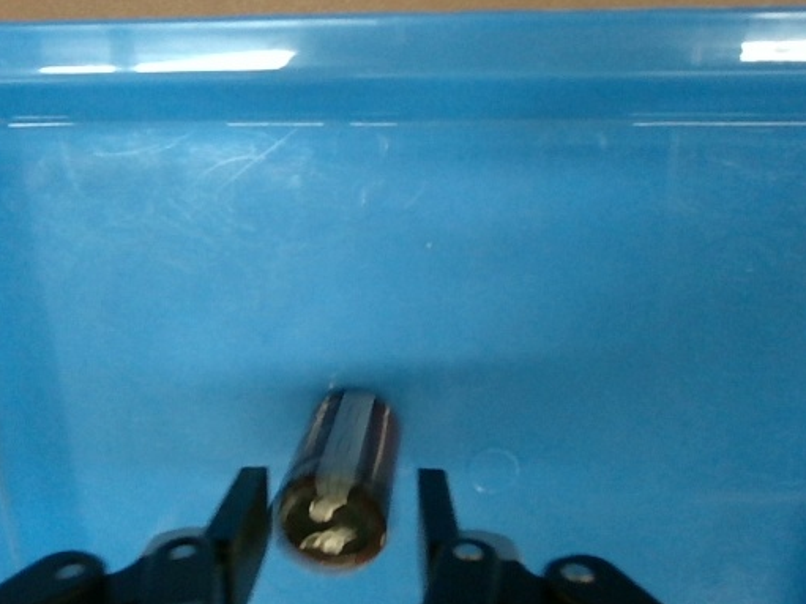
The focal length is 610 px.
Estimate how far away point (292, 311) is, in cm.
18.5
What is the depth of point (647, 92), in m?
0.146
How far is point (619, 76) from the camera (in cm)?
13.2
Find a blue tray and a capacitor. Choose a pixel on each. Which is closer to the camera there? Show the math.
Blue tray: pixel (579, 272), depth ≈ 17.5 cm
Capacitor: pixel (338, 481), depth ≈ 14.8 cm
Comparison: 14.8 < 17.5
Closer: capacitor
